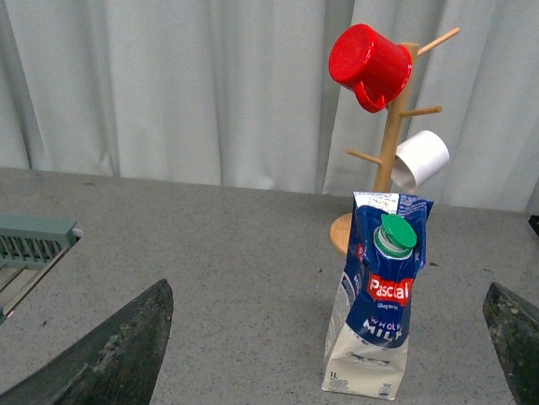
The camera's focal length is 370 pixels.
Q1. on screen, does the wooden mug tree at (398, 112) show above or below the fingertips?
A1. The wooden mug tree at (398, 112) appears above the fingertips in the image.

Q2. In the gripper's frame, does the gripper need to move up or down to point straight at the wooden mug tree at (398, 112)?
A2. Go down.

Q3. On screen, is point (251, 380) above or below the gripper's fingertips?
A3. In the photo, point (251, 380) is below the gripper's fingertips.

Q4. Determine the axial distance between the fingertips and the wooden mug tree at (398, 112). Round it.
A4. That'd be 40 cm.

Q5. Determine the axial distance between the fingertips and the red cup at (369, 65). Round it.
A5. That'd be 35 cm.

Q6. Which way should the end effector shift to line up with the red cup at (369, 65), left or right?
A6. Right for the red cup at (369, 65).

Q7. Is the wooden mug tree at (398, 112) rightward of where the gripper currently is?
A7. Yes

